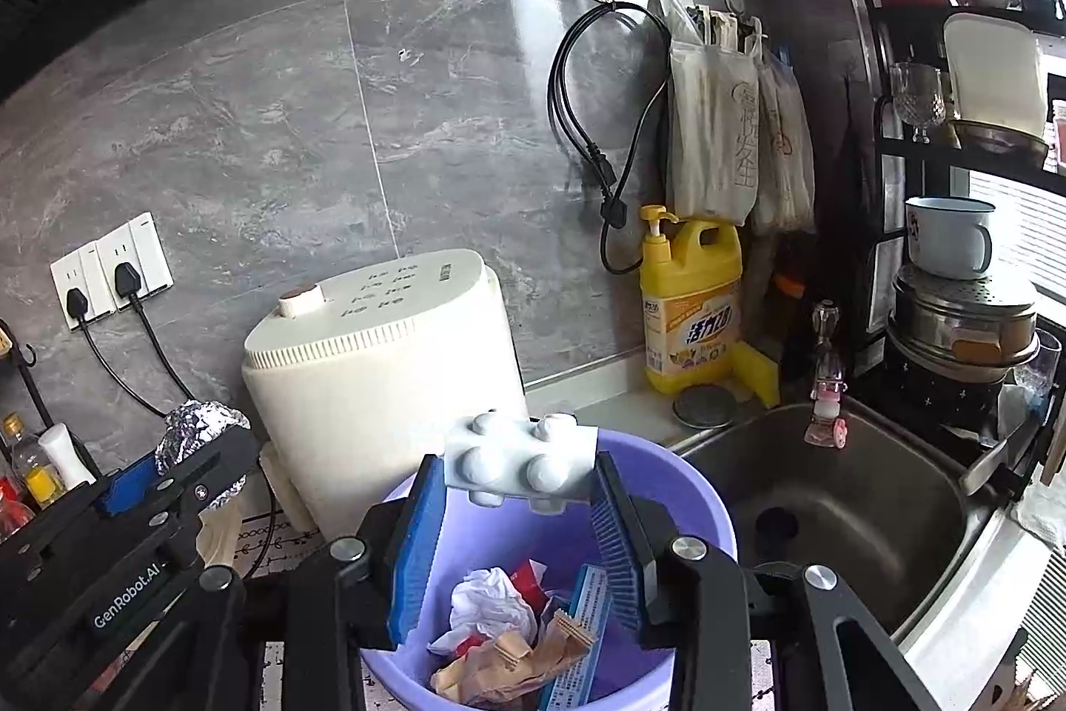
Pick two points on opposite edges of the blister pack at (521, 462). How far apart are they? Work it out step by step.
Actual size ≈ 2.2 cm
Edges: (521, 418), (521, 498)
Apparent size = 498 - 418 = 80 px
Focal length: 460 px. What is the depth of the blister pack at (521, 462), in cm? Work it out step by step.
Distance from the camera = focal length × actual size / apparent size = 460 × 2.2 / 80 = 12.7 cm
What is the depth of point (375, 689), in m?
0.276
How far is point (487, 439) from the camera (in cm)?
12.0
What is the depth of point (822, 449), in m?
0.488
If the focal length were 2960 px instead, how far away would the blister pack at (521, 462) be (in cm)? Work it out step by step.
Distance from the camera = focal length × actual size / apparent size = 2960 × 2.2 / 80 = 81.4 cm
